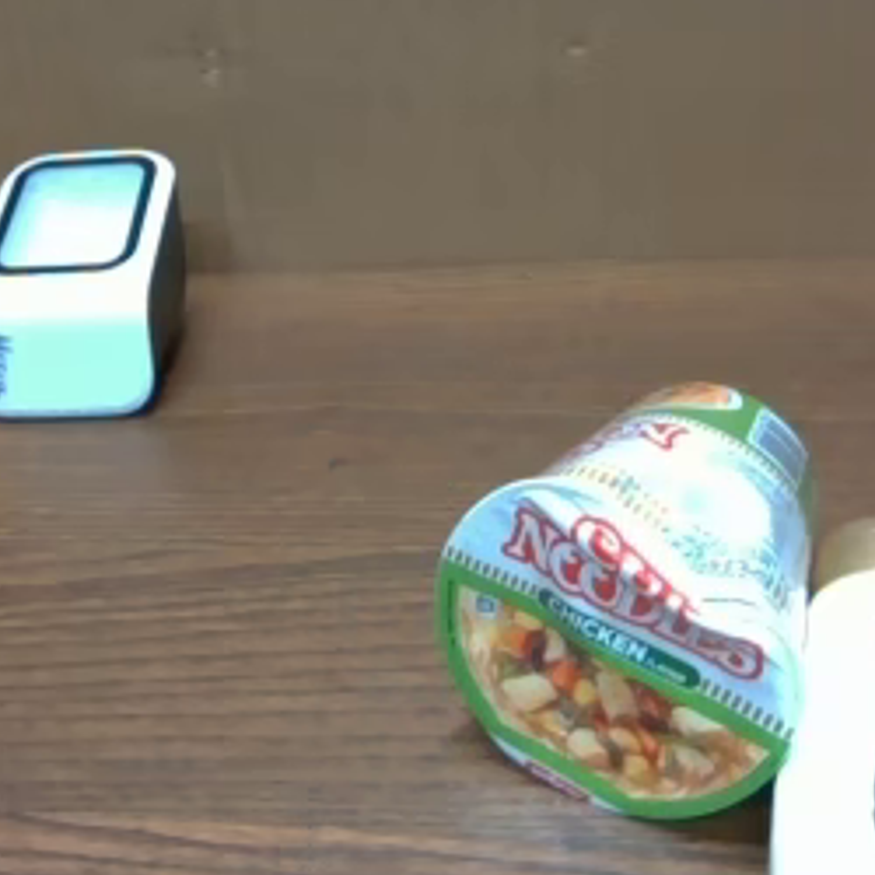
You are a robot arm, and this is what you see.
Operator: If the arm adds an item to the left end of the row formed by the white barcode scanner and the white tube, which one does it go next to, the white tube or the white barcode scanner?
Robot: the white barcode scanner
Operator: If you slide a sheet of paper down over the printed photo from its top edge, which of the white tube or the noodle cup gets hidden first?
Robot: the noodle cup
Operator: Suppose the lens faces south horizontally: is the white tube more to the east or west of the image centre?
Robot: west
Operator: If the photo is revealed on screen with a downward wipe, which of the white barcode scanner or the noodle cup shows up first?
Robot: the white barcode scanner
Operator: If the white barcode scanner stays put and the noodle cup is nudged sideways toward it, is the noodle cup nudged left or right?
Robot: left
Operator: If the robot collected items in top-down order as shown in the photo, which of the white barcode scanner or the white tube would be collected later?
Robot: the white tube
